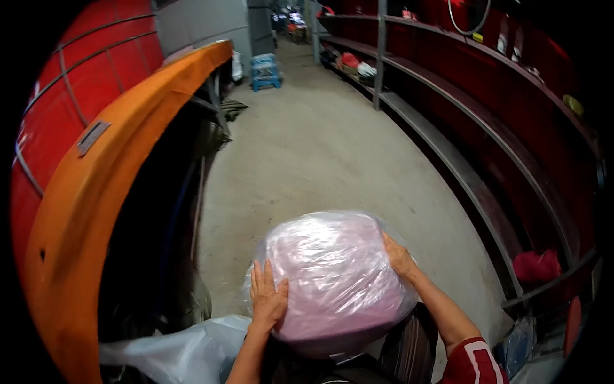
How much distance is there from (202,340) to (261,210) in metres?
0.84

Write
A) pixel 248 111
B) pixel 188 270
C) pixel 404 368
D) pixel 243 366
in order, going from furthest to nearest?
pixel 248 111 → pixel 188 270 → pixel 404 368 → pixel 243 366

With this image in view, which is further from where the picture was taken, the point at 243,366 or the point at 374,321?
the point at 374,321

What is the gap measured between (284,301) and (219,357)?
272 mm

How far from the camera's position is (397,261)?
397mm

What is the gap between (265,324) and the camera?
32.4cm

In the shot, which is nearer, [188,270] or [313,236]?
[313,236]

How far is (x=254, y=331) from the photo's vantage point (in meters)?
0.32

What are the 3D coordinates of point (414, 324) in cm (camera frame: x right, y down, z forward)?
(25.6, 28.9, 36.8)

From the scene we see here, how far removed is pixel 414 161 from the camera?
130.8 centimetres

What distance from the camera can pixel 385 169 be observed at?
127.8 cm

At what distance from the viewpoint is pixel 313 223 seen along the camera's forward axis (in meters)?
0.45

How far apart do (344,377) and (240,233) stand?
895mm

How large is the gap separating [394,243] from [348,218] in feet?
0.42

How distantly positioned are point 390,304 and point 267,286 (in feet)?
0.87

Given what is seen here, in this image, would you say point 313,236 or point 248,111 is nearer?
point 313,236

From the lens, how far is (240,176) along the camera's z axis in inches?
50.76

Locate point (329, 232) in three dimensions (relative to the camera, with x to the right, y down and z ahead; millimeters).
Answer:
(42, 56, 431)

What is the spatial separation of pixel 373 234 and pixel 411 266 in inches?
4.78

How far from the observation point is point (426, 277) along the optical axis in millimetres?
354

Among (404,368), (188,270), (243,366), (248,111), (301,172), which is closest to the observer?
(243,366)

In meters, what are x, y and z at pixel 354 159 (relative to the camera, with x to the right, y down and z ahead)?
(0.315, -0.336, 1.339)

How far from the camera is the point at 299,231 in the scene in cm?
44.9
